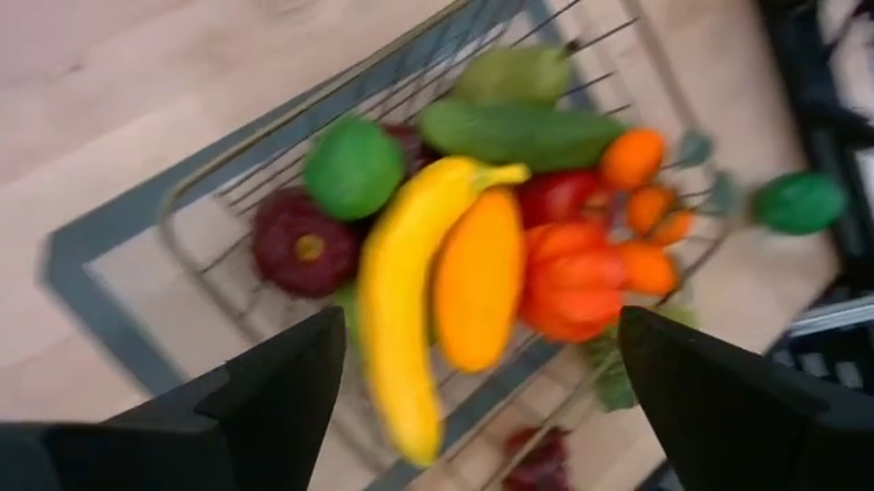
Prompt: Straight-line check: does the yellow banana lie more than 10 centimeters from the fingertips? Answer yes or no.
Response: yes

Prompt: Looking at the picture, is the yellow banana down or up from the green ball? Just say which.
Response: down

Prompt: Would the cucumber need to travel left to come in line with the gripper, which stays still? Answer yes or no.
Response: yes

Prompt: Which vertical direction in the frame moves the gripper toward the cucumber?
Response: up

